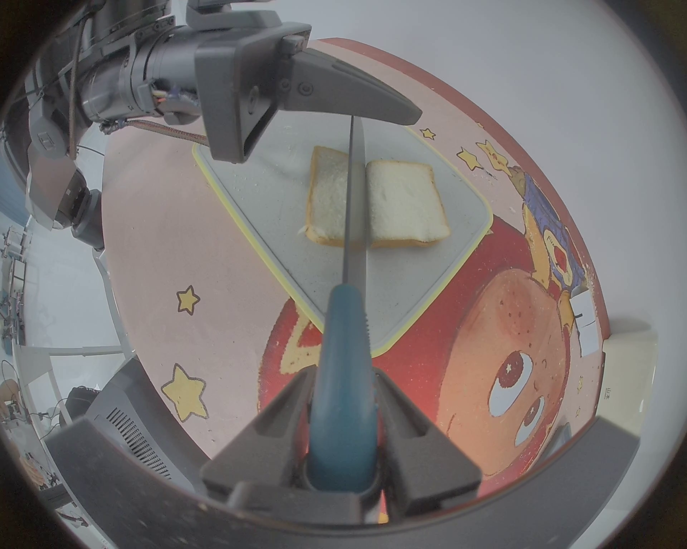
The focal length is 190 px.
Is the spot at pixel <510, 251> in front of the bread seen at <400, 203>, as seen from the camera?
nope

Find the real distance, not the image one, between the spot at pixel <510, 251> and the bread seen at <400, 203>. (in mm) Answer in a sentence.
Measured point to point, the spot at pixel <510, 251> and the bread seen at <400, 203> are 138 mm apart.

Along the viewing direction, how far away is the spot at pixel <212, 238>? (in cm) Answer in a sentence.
Relative to the camera, the spot at pixel <212, 238> sits at a depth of 12.0 cm.

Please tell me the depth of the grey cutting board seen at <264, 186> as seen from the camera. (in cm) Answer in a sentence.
The camera sees the grey cutting board seen at <264, 186> at a depth of 13.2 cm.

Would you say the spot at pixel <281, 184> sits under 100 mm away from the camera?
nope

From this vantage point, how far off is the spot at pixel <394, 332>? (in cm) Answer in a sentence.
The estimated depth of the spot at pixel <394, 332> from the camera is 11.7 cm.

